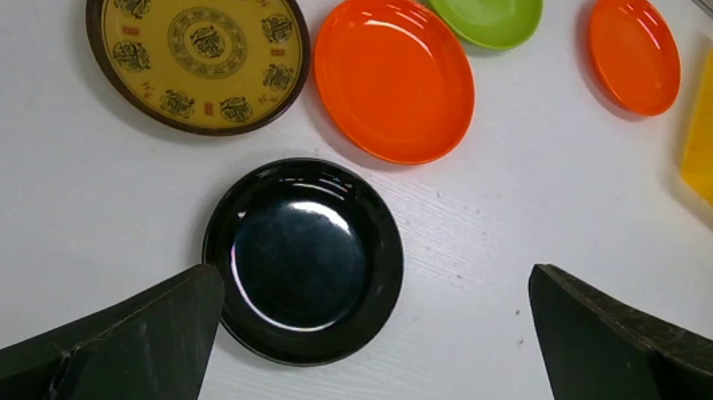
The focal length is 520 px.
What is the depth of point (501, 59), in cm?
50.9
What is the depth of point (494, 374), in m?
0.453
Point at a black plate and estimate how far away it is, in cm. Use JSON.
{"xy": [302, 243], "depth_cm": 38.7}
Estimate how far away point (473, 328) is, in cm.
44.9
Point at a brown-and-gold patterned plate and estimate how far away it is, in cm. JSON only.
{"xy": [198, 34], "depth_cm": 37.2}
